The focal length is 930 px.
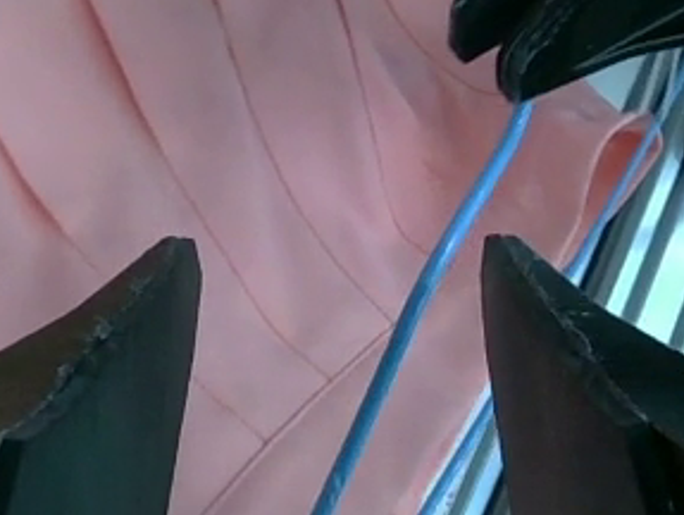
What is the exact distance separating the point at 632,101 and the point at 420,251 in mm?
160

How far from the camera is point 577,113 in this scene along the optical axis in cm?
41.8

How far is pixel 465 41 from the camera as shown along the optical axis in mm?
175

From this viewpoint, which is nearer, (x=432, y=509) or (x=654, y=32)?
(x=654, y=32)

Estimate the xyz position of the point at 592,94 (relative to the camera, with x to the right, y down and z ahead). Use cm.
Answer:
(11.8, -7.8, 43.2)

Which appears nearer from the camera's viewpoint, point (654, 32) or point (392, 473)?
point (654, 32)

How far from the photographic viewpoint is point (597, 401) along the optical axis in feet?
0.29

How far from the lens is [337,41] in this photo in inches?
14.64

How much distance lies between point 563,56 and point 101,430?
0.351 feet

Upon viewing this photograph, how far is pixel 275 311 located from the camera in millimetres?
358

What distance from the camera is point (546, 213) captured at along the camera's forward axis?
16.11 inches

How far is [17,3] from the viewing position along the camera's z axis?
31.1 cm

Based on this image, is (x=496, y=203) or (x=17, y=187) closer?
(x=17, y=187)

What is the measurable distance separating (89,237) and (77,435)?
0.823ft

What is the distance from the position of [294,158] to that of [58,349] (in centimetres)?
27.2

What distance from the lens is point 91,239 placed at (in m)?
0.33

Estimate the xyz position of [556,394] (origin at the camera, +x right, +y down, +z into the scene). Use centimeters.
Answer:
(2.3, 1.5, 10.4)

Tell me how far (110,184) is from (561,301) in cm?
24.4

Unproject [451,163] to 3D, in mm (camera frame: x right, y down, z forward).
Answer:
(48, -43, 408)

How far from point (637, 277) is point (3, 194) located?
0.30 metres

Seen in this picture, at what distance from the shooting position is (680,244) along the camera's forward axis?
469mm

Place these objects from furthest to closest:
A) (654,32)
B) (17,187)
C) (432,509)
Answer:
(432,509) > (17,187) > (654,32)

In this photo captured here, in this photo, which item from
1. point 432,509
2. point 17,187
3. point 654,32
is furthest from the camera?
point 432,509
